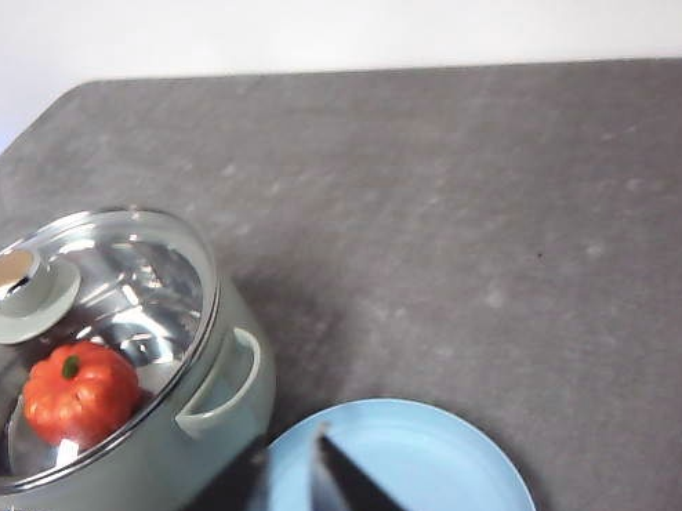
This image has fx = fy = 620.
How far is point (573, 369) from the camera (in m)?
0.446
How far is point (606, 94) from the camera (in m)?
0.619
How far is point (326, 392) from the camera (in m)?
0.499
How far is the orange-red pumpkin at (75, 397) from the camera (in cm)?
41.9
